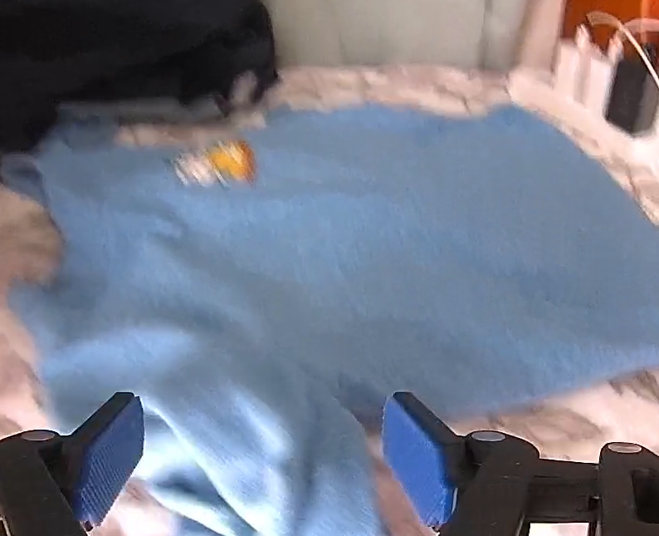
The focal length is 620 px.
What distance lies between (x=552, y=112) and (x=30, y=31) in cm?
50.0

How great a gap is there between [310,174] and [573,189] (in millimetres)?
204

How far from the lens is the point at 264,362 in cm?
29.2

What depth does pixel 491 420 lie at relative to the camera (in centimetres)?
29.0

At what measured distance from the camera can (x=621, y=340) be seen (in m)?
0.320

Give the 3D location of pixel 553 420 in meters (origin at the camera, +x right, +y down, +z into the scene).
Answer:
(0.113, 0.075, 0.291)

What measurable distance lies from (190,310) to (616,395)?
0.765 ft

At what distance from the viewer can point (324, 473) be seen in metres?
0.247

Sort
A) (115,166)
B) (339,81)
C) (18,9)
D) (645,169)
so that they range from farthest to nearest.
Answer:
(339,81), (645,169), (18,9), (115,166)

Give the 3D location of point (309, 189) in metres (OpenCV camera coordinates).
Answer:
(-0.013, -0.053, 0.415)

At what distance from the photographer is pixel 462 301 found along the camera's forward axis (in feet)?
1.155

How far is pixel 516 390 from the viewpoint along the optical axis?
29.9cm

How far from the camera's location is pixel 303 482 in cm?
24.1

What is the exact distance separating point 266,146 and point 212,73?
151 millimetres

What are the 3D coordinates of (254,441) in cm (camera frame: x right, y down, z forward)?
(-3.0, 7.2, 25.1)

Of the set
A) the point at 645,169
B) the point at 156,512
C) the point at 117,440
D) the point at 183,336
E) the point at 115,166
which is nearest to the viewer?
the point at 117,440

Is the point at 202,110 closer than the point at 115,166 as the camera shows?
No

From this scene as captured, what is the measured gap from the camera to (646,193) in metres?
0.478

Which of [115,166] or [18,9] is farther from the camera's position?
[18,9]

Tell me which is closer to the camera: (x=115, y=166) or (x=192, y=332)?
(x=192, y=332)

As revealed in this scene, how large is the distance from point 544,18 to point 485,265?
1.464ft

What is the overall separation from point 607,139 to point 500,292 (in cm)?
27.6

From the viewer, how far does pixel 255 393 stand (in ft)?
0.886
